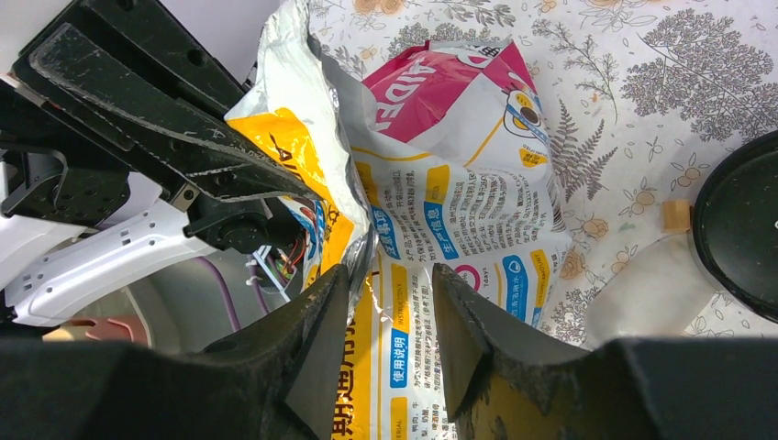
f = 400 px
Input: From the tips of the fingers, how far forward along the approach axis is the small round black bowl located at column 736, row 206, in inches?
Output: ~4.1 inches
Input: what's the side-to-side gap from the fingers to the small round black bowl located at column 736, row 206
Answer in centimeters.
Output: right 24.0 centimeters
